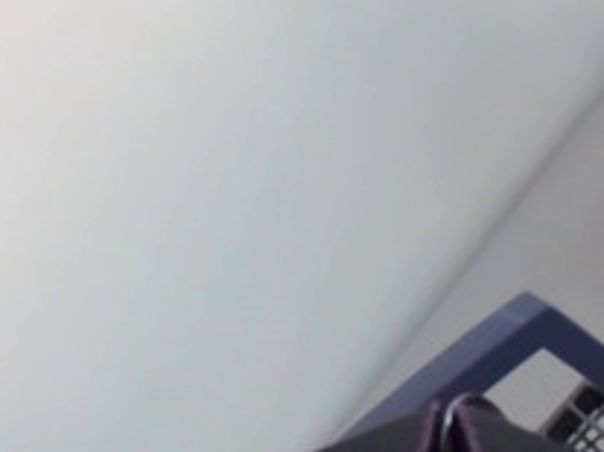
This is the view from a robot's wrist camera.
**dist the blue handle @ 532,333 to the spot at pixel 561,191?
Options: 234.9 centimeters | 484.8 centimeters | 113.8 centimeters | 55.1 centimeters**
55.1 centimeters

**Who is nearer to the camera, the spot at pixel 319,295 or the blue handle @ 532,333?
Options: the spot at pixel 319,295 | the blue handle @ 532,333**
the blue handle @ 532,333

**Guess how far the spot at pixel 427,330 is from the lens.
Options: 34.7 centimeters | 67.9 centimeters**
67.9 centimeters

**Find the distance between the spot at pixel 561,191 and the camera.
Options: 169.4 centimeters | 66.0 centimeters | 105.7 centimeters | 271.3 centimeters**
66.0 centimeters

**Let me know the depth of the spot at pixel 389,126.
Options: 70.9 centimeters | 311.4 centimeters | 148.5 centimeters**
70.9 centimeters

